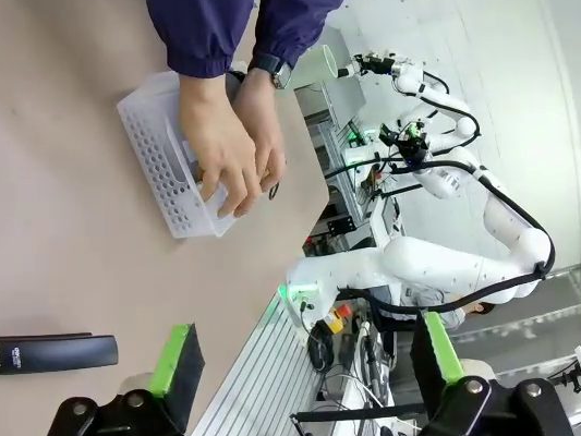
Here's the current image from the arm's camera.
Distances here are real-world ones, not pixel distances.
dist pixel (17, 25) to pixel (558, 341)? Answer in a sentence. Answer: A straight line from pixel (17, 25) to pixel (558, 341) would be 426.3 centimeters long.
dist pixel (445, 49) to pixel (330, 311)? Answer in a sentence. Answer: A straight line from pixel (445, 49) to pixel (330, 311) would be 254.0 centimeters long.
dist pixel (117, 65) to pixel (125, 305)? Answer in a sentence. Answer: A straight line from pixel (117, 65) to pixel (125, 305) would be 31.0 centimeters long.
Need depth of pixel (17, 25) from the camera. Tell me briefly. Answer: Pixel (17, 25) appears at a camera distance of 32.1 centimeters.
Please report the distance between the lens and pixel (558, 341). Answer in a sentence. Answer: Seen from the camera, pixel (558, 341) lies at a depth of 309.5 centimeters.
